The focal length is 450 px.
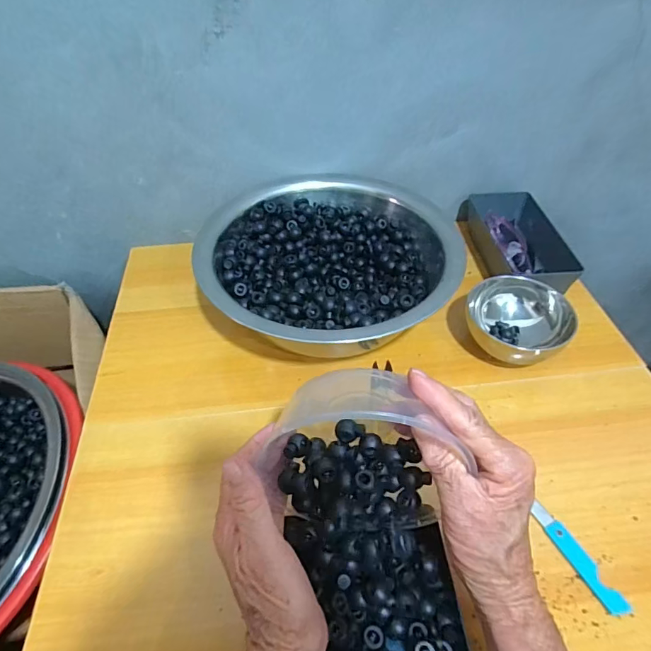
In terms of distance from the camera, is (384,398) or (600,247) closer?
(384,398)

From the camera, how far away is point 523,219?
64.6cm

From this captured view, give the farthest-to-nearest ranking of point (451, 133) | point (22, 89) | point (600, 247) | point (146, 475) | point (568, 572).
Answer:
point (600, 247)
point (451, 133)
point (22, 89)
point (146, 475)
point (568, 572)

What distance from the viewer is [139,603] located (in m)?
0.34

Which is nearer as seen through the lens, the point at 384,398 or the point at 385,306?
the point at 384,398

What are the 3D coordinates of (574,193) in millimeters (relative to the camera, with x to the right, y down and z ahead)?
(374, -198, 675)

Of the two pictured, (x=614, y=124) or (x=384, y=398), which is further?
(x=614, y=124)

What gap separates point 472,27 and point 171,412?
20.65 inches

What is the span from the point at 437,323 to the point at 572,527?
244 millimetres

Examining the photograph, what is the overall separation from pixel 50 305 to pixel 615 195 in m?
0.84

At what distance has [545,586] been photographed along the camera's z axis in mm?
350

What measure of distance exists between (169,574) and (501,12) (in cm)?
62.9

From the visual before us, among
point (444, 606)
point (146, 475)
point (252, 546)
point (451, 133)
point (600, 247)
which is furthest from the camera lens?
point (600, 247)

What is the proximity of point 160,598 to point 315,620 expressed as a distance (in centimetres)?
15.0

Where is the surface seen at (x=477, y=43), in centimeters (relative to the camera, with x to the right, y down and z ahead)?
(17.0, -31.6, 50.5)

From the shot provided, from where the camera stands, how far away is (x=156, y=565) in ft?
1.18

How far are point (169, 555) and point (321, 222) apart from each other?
400 mm

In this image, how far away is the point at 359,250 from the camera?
0.58 meters

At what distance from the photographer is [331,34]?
0.48 metres

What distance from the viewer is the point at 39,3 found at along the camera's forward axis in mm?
427

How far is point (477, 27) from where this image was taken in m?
0.49

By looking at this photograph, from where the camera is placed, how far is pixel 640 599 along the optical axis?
34.4cm

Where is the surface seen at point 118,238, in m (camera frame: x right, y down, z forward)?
(-0.289, -0.121, 0.629)
